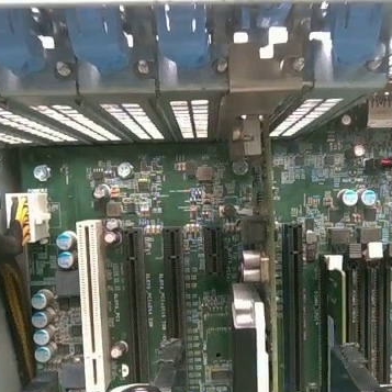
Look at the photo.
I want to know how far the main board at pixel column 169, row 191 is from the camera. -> Somewhere near 225 millimetres.
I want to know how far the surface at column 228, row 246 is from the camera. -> Somewhere near 224 millimetres.
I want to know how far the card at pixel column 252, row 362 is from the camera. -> Somewhere near 153 millimetres.
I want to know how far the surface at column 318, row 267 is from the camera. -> Somewhere near 222 millimetres.
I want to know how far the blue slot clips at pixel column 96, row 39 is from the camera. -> Somewhere near 103 millimetres.
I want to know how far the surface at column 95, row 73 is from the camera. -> Somewhere near 116 millimetres.
